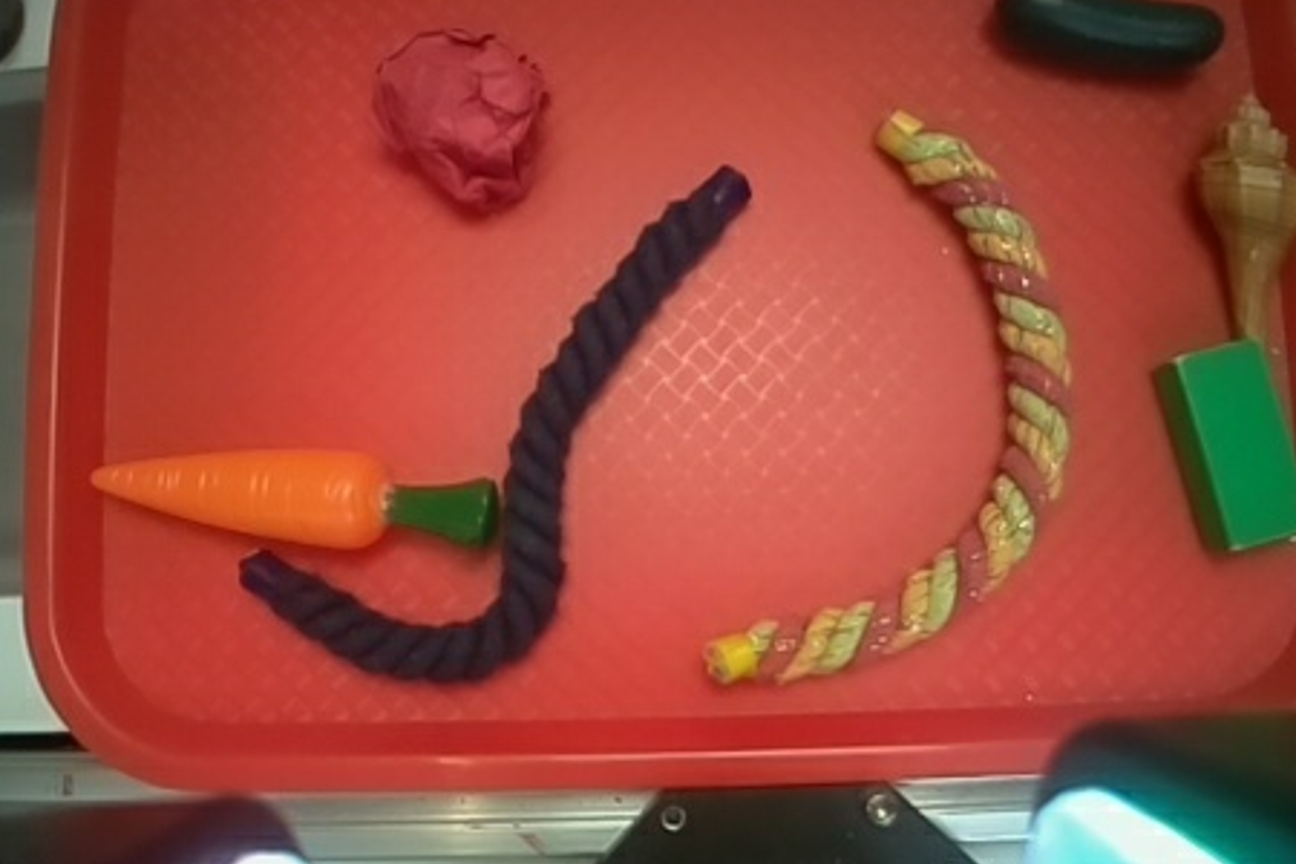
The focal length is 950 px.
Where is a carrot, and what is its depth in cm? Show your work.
Pixel: (292, 499)
Edges: (119, 499), (499, 499)
Span in pixels = 499 - 119 = 380 px
True span ~ 11.2 cm
Depth = focal length * true span / span in pixels = 950 * 11.2 / 380 = 28.0 cm
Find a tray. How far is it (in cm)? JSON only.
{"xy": [79, 312], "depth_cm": 27.0}
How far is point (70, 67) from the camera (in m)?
0.27
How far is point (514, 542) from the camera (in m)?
0.27
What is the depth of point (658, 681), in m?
0.27
